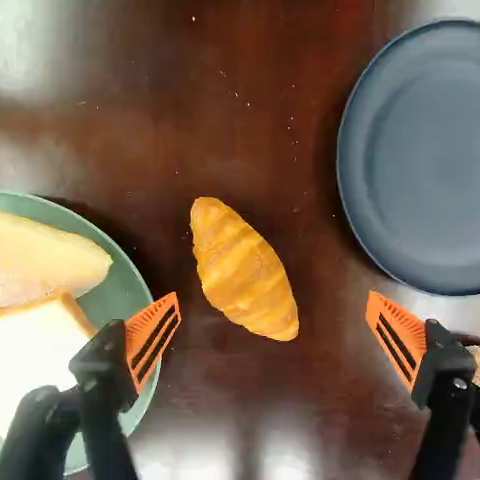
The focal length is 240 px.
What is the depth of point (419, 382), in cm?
11.5
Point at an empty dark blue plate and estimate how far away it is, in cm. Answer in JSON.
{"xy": [456, 154], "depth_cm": 23.1}
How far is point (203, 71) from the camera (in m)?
0.204
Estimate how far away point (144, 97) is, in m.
0.201
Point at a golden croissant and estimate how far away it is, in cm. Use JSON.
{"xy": [243, 271], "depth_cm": 18.1}
